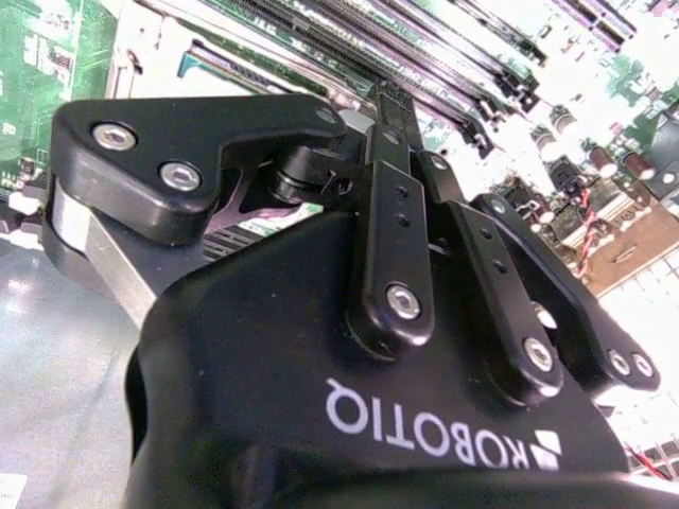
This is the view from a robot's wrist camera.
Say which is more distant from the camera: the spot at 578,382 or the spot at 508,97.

Probably the spot at 508,97.

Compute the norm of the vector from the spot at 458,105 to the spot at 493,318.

Roughly 10.3 centimeters in a straight line.

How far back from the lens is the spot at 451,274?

8.6 centimeters from the camera.

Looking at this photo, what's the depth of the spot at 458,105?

Depth: 15.1 centimeters.

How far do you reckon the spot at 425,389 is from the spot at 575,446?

Approximately 2.8 centimeters.

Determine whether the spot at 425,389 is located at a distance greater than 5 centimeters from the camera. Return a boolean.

True

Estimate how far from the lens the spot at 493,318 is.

Looks like 7.2 centimeters.

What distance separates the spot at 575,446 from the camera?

Close to 6.6 centimeters.

